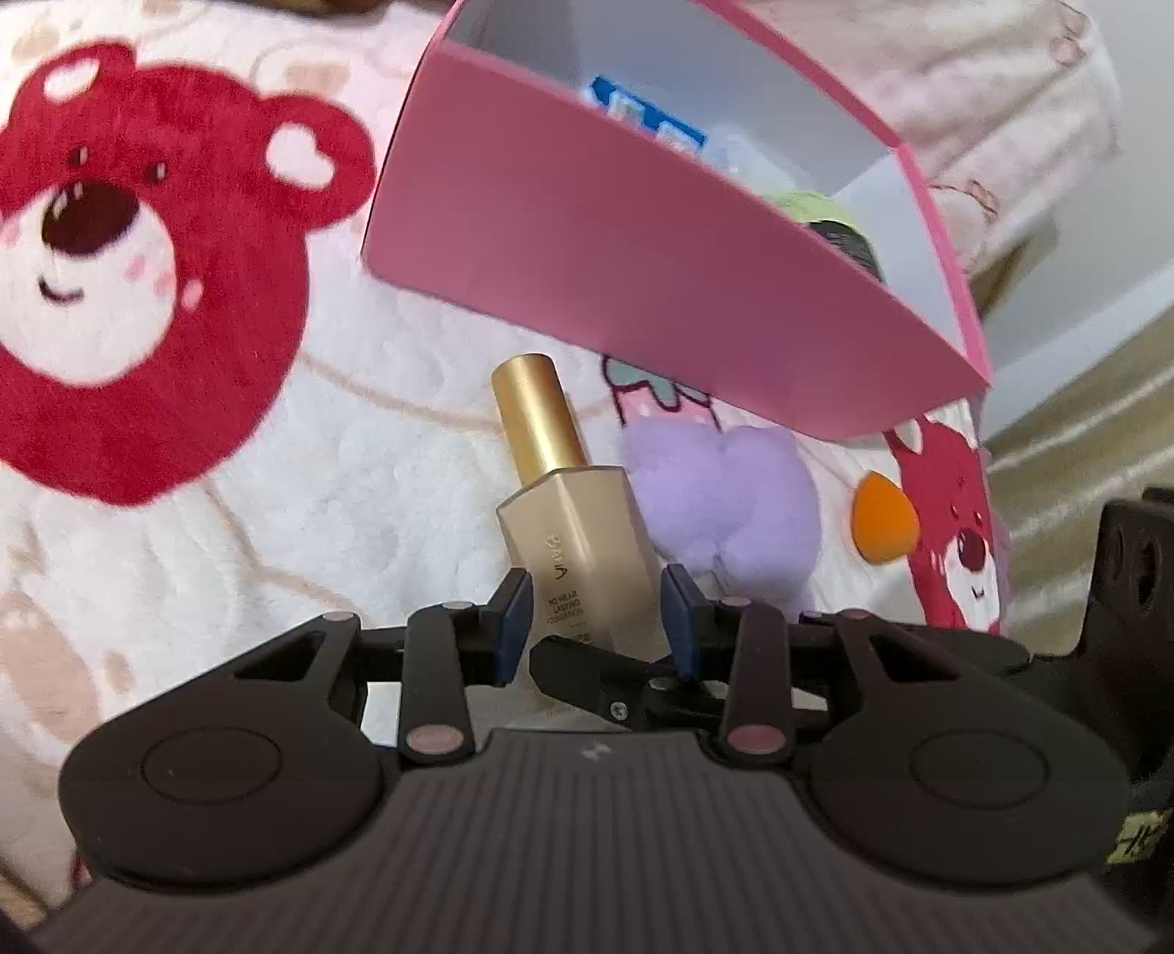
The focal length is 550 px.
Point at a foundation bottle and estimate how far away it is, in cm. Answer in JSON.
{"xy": [580, 544], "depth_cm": 16.3}
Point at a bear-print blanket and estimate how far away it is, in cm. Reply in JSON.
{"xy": [221, 514], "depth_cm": 14.3}
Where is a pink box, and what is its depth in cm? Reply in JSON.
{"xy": [661, 250], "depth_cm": 17.5}
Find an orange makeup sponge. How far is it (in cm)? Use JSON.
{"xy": [885, 525], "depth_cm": 27.7}
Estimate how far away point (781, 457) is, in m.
0.230
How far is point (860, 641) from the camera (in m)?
0.083
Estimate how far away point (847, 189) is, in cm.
34.6
